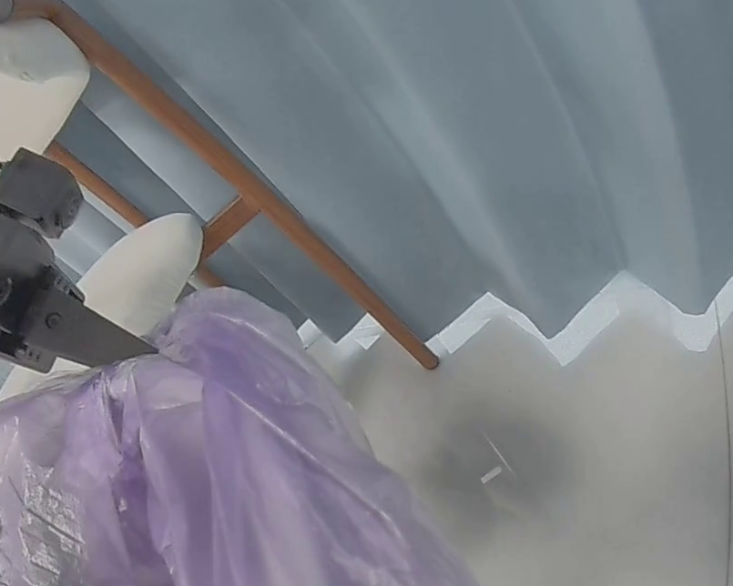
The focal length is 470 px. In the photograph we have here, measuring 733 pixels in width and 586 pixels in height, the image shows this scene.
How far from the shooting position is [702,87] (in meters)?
0.337

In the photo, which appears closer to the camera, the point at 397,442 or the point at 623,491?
the point at 623,491

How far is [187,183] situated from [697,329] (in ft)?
2.301

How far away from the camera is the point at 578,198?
0.501m

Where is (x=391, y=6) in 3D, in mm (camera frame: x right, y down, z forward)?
(21, -230, 356)

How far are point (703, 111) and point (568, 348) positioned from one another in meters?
0.345

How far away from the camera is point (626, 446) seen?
476 millimetres

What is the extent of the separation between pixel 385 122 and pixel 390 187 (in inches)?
3.21

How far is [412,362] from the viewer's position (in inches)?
30.23

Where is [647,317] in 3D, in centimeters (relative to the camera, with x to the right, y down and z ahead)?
(36.0, 2.2, 55.7)

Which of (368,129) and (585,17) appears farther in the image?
(368,129)

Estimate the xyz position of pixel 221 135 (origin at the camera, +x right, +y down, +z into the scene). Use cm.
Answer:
(-15.2, -17.1, 48.6)

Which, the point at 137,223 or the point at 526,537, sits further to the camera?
the point at 137,223

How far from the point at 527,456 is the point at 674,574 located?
0.222m

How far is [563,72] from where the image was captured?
416 millimetres

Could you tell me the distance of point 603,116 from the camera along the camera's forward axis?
42.3cm

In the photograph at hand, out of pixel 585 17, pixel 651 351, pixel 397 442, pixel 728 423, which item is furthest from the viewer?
pixel 397 442

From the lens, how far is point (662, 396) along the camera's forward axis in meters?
0.484

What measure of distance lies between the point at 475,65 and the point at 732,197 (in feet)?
0.929

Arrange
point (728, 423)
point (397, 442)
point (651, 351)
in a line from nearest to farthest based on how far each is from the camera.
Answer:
point (728, 423) → point (651, 351) → point (397, 442)

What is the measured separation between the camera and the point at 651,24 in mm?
299

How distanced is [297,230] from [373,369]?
36.3 centimetres

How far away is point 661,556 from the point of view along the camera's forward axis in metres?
0.377
